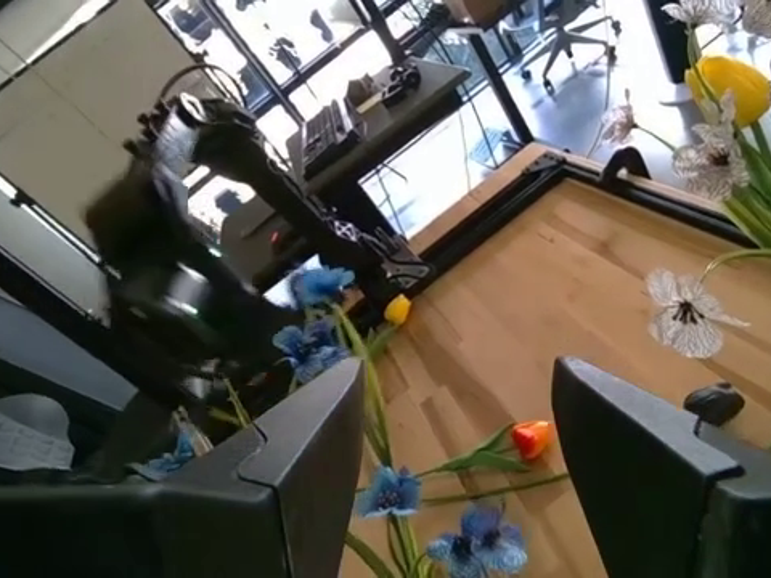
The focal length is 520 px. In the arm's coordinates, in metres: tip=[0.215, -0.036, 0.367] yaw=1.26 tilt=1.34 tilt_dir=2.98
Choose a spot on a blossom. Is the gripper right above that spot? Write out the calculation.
Blossom: at (683, 328)
Going straight down, the gripper lands: below the picture
Error right in the picture ≈ 0.051 m
Error up in the picture ≈ 0.076 m
Picture right, in the arm's axes = (cos(yaw), sin(yaw)) = (cos(1.26), sin(1.26)) = (0.306, 0.952)
Picture up, in the arm's axes = (-sin(yaw), cos(yaw)) = (-0.952, 0.306)
Move = error right × picture right + error up × picture up = 0.051 × (0.306, 0.952) + 0.076 × (-0.952, 0.306) = (-0.057, 0.072) m
New position = tip + move = (0.215, -0.036) + (-0.057, 0.072) = (0.158, 0.036) m
Length of the move = √((-0.057)² + 0.072²) = 0.092 m
Lined up (within 0.02 m)? 0.092 ≥ 0.02, so no
